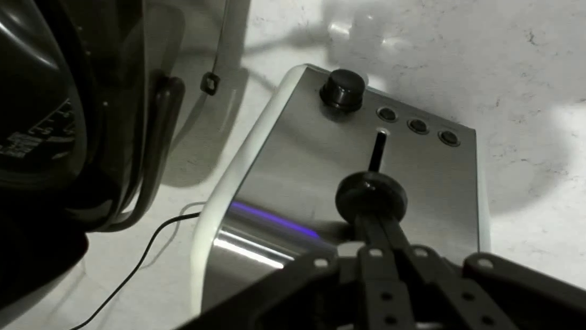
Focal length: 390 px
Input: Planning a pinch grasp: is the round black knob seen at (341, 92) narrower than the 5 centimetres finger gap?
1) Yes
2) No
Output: 1)
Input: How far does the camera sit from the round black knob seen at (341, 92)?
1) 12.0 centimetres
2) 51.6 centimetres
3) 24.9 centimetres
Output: 3)
